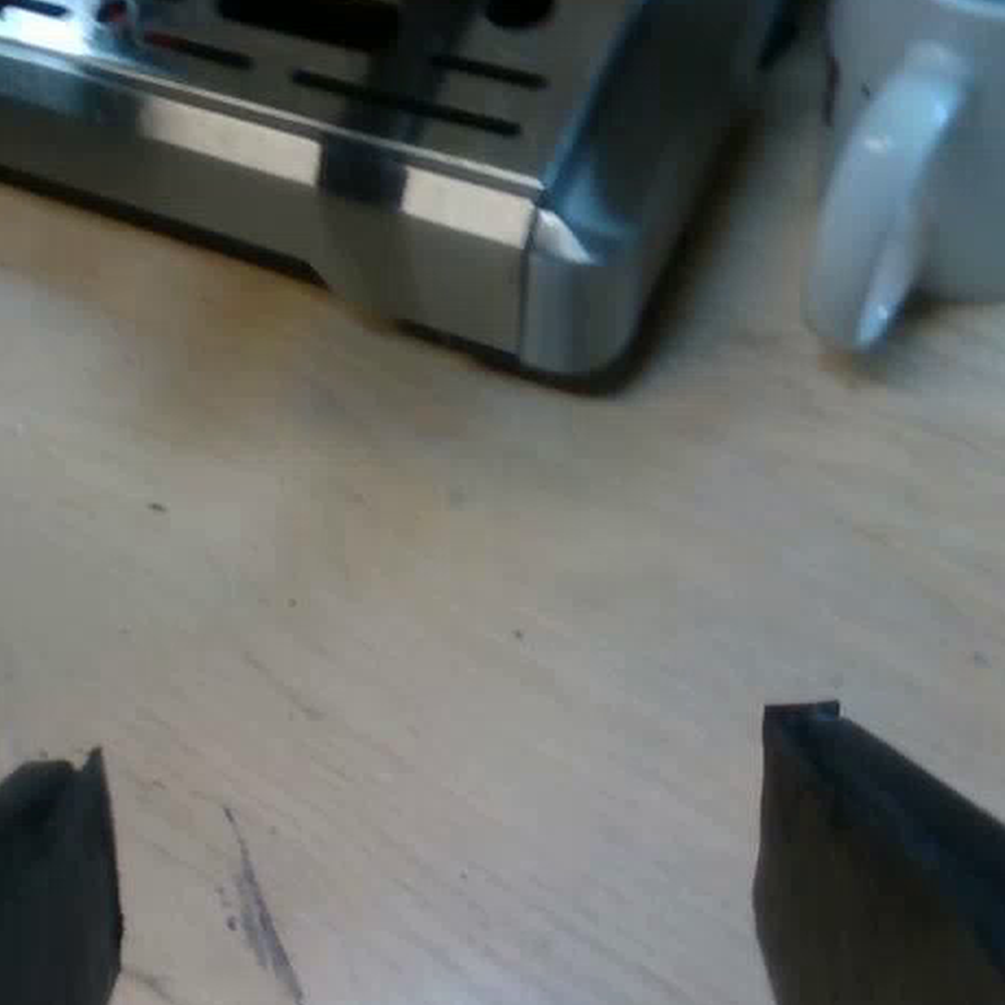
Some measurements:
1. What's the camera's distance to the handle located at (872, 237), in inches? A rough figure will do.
12in
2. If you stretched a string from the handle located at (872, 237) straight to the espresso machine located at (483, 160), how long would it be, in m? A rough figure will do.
0.10m
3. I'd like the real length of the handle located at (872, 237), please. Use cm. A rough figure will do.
7cm
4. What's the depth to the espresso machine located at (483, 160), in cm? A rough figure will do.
34cm
